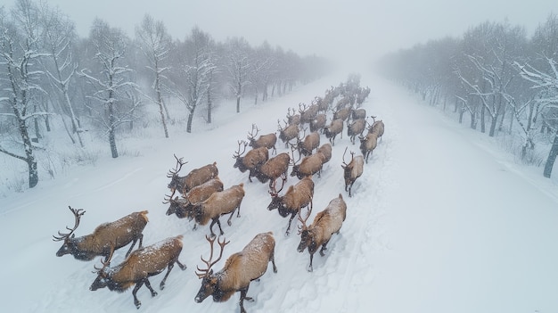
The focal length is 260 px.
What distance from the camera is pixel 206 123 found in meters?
33.4

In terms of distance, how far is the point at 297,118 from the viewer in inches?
783

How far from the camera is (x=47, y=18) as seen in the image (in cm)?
2269

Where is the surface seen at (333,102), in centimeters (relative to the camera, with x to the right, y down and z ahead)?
(725, -707, 3447)

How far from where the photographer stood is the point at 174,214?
1043cm

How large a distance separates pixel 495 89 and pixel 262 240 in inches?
1081

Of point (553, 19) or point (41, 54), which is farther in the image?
point (553, 19)

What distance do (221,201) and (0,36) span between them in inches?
656

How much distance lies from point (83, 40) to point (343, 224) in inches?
1889

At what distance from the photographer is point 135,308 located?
6836mm

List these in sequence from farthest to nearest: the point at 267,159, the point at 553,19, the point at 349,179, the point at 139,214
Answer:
1. the point at 553,19
2. the point at 267,159
3. the point at 349,179
4. the point at 139,214

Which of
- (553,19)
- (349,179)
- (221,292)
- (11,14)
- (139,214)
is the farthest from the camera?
(553,19)

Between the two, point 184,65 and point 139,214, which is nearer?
point 139,214

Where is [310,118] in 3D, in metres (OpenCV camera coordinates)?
(2.47, -2.99, 20.33)

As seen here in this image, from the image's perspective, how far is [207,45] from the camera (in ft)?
106

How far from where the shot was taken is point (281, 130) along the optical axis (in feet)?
54.8

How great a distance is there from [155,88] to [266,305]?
89.9ft

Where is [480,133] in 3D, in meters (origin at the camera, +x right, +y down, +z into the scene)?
(20.73, -2.39, 26.88)

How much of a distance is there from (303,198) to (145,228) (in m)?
6.01

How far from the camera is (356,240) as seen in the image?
8484 mm

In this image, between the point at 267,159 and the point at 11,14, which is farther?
the point at 11,14

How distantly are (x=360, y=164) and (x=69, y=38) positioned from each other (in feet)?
111

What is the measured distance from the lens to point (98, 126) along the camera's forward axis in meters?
29.8
